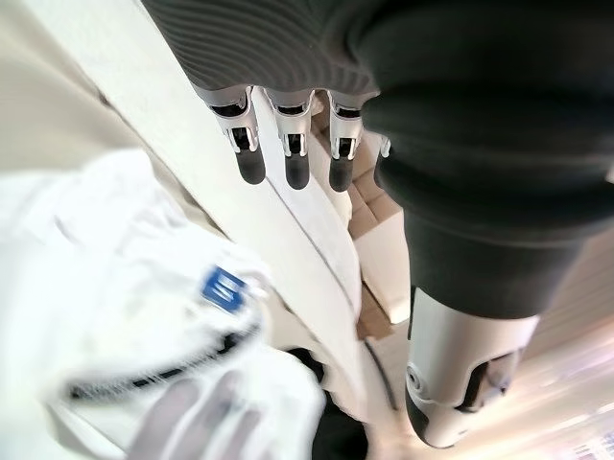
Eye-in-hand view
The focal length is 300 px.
A string stretched from the surface at (x=72, y=121) to the surface at (x=101, y=173) would measure 5.9 centimetres.
The camera is separated from the surface at (x=295, y=209) by 85.0 centimetres.
The additional distance from the camera to the surface at (x=209, y=129), beyond the surface at (x=72, y=33), is 24.4 centimetres.
Looking at the surface at (x=62, y=76) and the surface at (x=337, y=142), the one further back is the surface at (x=62, y=76).
Measured in 3D, the distance from the surface at (x=295, y=209) to the surface at (x=209, y=129) is 31.7 centimetres.
The surface at (x=72, y=121) appears at a camera distance of 29.1 centimetres.
From where the picture was taken, the surface at (x=101, y=173) is about 29.3 centimetres away.
